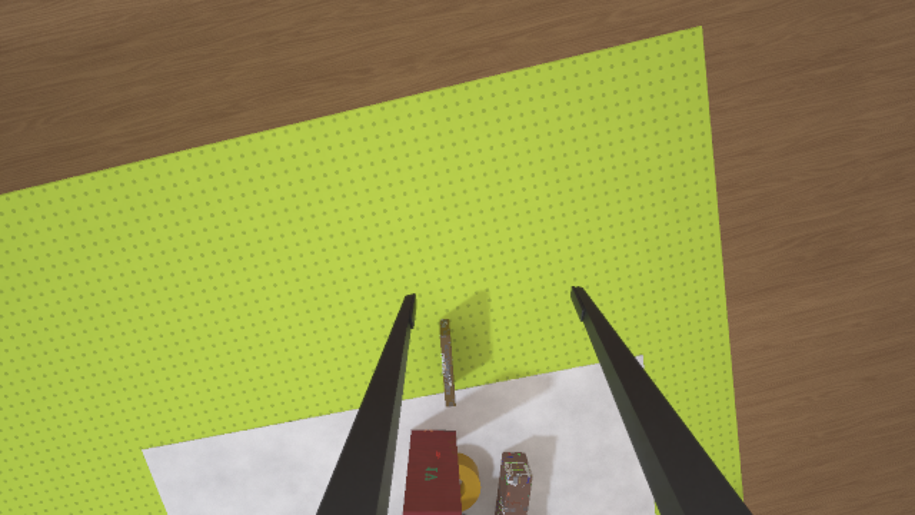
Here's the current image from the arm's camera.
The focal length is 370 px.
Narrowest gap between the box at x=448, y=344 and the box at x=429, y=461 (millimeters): 57
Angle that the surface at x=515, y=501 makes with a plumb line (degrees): 90
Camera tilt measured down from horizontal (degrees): 78
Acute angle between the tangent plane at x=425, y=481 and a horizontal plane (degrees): 90
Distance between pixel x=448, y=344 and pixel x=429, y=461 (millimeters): 127
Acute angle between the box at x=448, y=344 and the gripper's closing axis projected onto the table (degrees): 89
